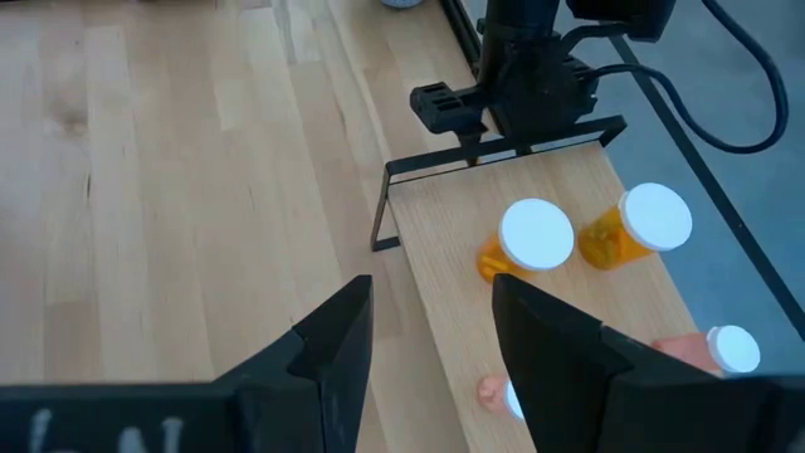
Input: Gripper needs clearance from the translucent orange medicine bottle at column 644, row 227. Right or left?
Output: left
Input: quick one: does the white cap at column 535, row 230 have to move left or right to line up with the gripper?
Output: left
Input: i'm wondering: would 10 cm forward take the fingertips past the translucent orange medicine bottle? (yes/no)
Output: no
